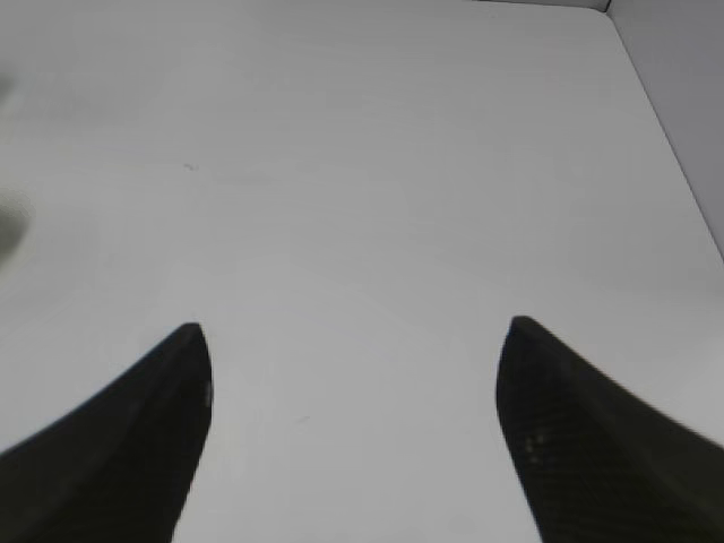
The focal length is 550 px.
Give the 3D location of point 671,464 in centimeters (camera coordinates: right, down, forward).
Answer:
(3.8, 2.7, 7.0)

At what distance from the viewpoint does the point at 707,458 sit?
0.234ft

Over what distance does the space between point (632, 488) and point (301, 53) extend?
521 mm

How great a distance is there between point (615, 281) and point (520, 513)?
0.586ft

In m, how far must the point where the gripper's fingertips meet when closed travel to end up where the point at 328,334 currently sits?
0.24

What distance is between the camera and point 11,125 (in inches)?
17.80

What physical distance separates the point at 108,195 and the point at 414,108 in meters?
0.26

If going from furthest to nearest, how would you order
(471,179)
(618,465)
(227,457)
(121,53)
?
(121,53) → (471,179) → (227,457) → (618,465)

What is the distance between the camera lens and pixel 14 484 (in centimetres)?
6.4

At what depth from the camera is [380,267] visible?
39.0cm

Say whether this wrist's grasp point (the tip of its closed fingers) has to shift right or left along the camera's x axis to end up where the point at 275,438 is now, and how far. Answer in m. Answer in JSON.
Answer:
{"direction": "left", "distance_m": 0.049}

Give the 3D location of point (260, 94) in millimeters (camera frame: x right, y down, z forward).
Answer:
(-92, -139, 495)

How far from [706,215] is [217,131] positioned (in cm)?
39.6

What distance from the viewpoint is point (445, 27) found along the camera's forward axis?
0.58m

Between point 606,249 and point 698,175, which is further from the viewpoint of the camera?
point 698,175

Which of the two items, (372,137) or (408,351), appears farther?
(372,137)

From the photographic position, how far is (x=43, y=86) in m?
0.48

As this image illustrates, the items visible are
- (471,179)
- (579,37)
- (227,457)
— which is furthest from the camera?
(579,37)

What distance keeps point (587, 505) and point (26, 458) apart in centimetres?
7.8

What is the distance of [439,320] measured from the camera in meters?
0.37

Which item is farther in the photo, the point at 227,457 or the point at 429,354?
the point at 429,354

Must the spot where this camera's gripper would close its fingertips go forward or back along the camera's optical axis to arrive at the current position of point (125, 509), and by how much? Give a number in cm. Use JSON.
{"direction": "back", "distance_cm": 4.5}

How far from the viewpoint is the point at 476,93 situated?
513 mm

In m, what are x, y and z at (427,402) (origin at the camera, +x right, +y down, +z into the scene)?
(0.037, 0.090, 0.332)

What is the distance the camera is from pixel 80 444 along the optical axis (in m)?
0.07

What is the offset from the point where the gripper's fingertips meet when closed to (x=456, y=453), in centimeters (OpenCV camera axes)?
(5.3, 8.9, 19.5)

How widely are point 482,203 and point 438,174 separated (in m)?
0.04
